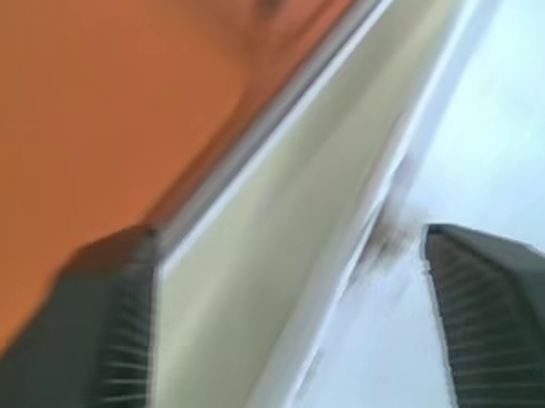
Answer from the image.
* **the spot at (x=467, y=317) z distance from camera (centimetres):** 8.9
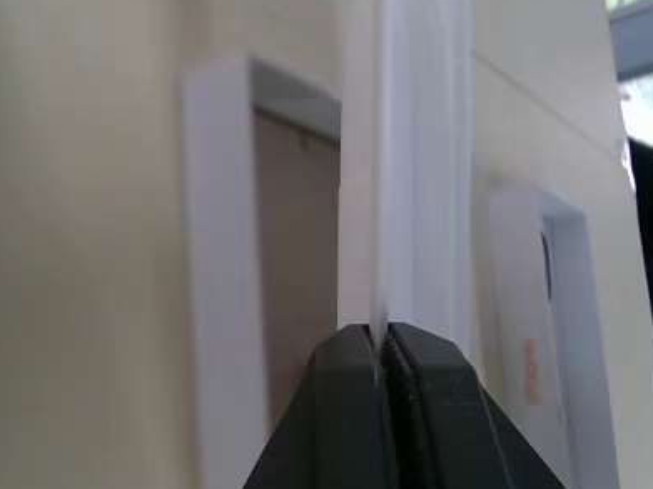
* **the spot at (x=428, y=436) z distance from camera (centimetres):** 6.6
